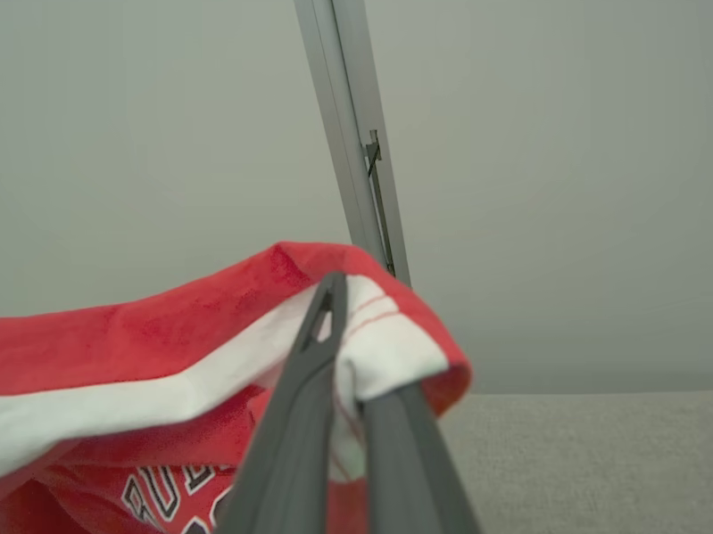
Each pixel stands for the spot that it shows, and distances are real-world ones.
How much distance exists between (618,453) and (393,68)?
0.38m

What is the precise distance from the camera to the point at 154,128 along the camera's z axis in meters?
0.52

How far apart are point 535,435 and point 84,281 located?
677mm

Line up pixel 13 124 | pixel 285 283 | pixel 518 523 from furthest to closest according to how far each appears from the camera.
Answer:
pixel 13 124 > pixel 518 523 > pixel 285 283

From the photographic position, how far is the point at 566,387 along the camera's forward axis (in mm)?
582

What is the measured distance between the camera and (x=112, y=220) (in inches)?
23.68

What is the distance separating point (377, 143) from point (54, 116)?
414 mm

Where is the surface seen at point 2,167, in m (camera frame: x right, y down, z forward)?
(-0.499, -0.141, 0.594)

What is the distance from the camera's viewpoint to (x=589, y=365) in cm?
56.2

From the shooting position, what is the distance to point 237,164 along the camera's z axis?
1.712 ft

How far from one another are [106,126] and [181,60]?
14.2cm

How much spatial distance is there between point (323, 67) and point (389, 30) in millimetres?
77

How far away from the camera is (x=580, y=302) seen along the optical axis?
52.0 centimetres

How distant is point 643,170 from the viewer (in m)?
0.43

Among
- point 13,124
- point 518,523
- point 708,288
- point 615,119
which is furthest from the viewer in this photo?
point 13,124

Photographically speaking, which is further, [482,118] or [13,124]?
[13,124]

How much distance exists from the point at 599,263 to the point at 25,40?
2.358 feet

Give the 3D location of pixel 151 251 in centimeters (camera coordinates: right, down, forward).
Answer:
(-29.2, -2.2, 61.5)

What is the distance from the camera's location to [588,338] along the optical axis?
543 millimetres

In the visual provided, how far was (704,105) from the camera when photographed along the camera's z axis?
0.39m

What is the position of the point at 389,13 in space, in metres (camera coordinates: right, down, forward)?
(0.032, -0.243, 0.411)

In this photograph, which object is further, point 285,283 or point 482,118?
point 482,118
